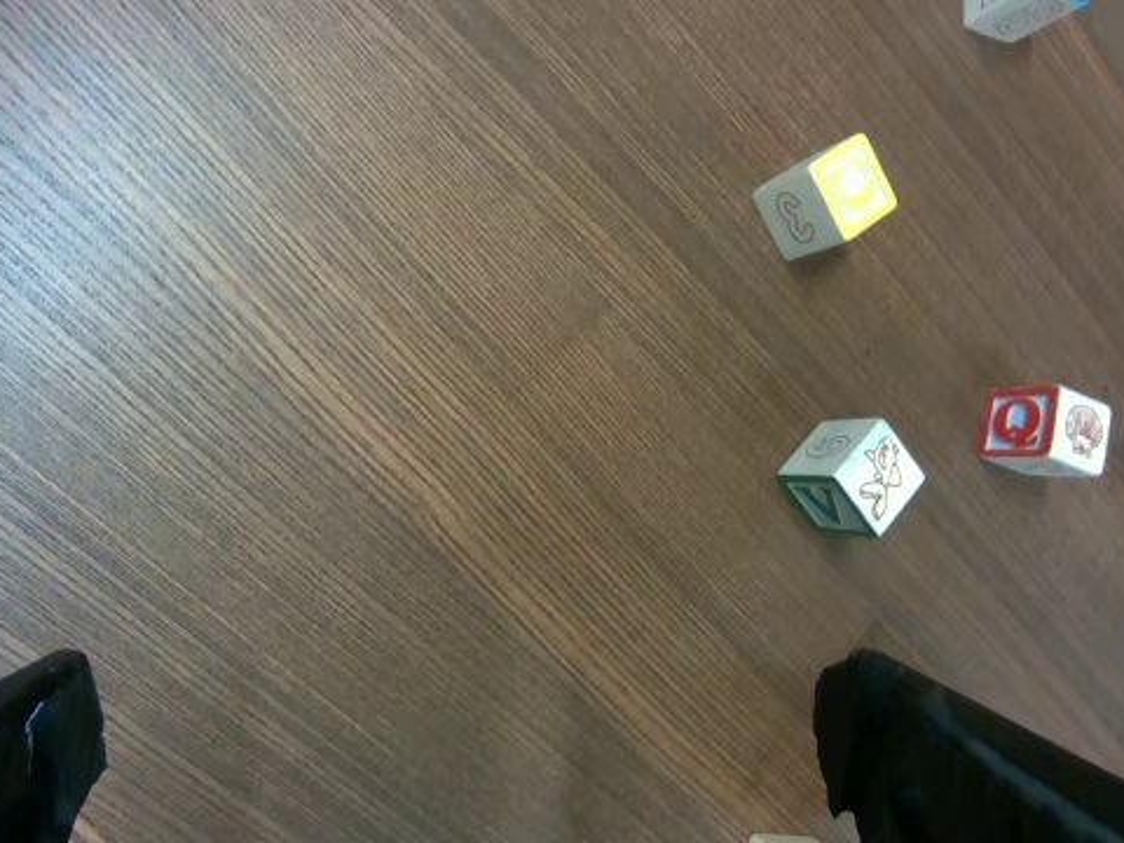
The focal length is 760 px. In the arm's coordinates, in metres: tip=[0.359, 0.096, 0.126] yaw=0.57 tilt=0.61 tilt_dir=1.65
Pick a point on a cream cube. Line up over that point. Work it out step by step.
Cream cube: pixel (853, 476)
Spot straight below the gripper: (318, 567)
Gap right in the picture ≈ 0.176 m
Gap up in the picture ≈ 0.030 m
Picture right, in the arm's axes = (cos(yaw), sin(yaw)) = (cos(0.57), sin(0.57)) = (0.842, 0.540)
Picture up, in the arm's axes = (-sin(yaw), cos(yaw)) = (-0.540, 0.842)
Move = gap right × picture right + gap up × picture up = 0.176 × (0.842, 0.540) + 0.030 × (-0.540, 0.842) = (0.132, 0.120) m
New position = tip + move = (0.359, 0.096) + (0.132, 0.120) = (0.491, 0.216) m
Length of the move = √(0.132² + 0.120²) = 0.178 m
Lined up before the move (within 0.02 m)? 0.178 ≥ 0.02, so no
